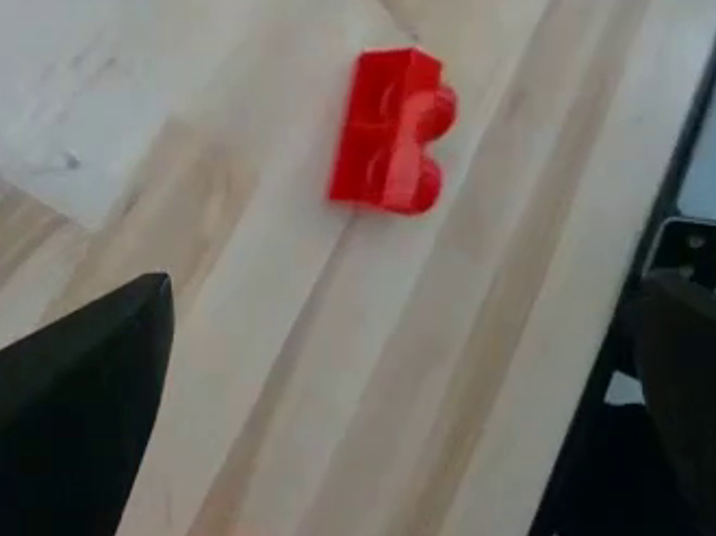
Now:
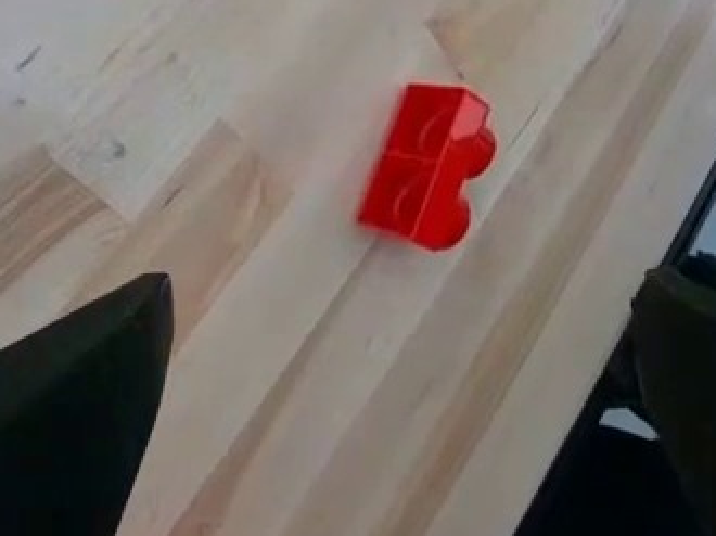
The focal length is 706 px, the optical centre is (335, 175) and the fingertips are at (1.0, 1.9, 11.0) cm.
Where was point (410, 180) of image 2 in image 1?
[378, 148]
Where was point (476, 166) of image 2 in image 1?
[440, 125]
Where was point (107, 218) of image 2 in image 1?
[70, 231]
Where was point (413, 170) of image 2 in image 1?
[378, 138]
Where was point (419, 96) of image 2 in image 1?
[373, 64]
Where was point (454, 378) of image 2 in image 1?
[457, 341]
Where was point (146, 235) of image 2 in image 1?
[113, 243]
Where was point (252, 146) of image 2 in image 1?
[209, 138]
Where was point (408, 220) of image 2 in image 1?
[380, 189]
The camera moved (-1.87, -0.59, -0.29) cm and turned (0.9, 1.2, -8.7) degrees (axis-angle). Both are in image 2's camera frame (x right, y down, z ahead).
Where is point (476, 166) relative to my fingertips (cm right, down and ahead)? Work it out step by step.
In image 1: (440, 125)
Lens distortion: small
Without the rotation = (440, 125) rotated by (-0.9, -1.2, 8.7) degrees = (430, 151)
Parallax in x = 430 - 476 = -46 px
Pixels from centre = 430 - 335 = 95 px
Depth = (focal length * move right - pixels from centre * move ahead) / parallax = (706 * (-1.87) - 95 * (-0.29)) / (-46) = (-1320.22 - (-27.55)) / (-46) = -1292.67 / (-46) = 28.1 cm
Right of the camera = (x - centre x) * depth / focal length = (476 - 335) * 28.1 / 706 = 5.6 cm
Down from the camera = (y - centre y) * depth / focal length = (166 - 175) * 28.1 / 706 = -0.4 cm
From the fingertips = (right, down, depth) - fingertips = (5.6, -0.4, 28.1) - (1.0, 1.9, 11.0) = (4.6, -2.3, 17.1) cm
Would the fingertips close on that exact spot? no
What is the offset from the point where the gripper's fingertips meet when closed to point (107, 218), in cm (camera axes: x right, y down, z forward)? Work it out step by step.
In image 1: (70, 231)
Lens distortion: small
Without the rotation = (70, 231) rotated by (-0.9, -1.2, 8.7) degrees = (46, 200)
Parallax in x = 46 - 107 = -61 px
Pixels from centre = 46 - 335 = -289 px
Depth = (focal length * move right - pixels from centre * move ahead) / parallax = (706 * (-1.87) - (-289) * (-0.29)) / (-61) = (-1320.22 - 83.81) / (-61) = -1404.03 / (-61) = 23.0 cm
Right of the camera = (x - centre x) * depth / focal length = (107 - 335) * 23.0 / 706 = -7.4 cm
Down from the camera = (y - centre y) * depth / focal length = (218 - 175) * 23.0 / 706 = 1.4 cm
From the fingertips = (right, down, depth) - fingertips = (-7.4, 1.4, 23.0) - (1.0, 1.9, 11.0) = (-8.4, -0.5, 12.0) cm
Would the fingertips close on that exact spot? no
